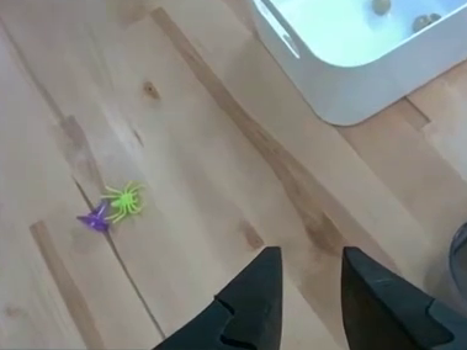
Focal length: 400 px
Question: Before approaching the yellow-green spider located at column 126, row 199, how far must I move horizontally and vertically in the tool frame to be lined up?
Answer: left by 12.0 centimeters; down by 4.2 centimeters

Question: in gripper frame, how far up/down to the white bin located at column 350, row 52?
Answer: up by 5.6 centimeters

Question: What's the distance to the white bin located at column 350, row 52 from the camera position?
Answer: 29.9 centimeters

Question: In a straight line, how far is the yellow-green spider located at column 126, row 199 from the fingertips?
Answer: 21.2 centimeters

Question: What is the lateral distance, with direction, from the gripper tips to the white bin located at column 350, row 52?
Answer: right by 4.1 centimeters

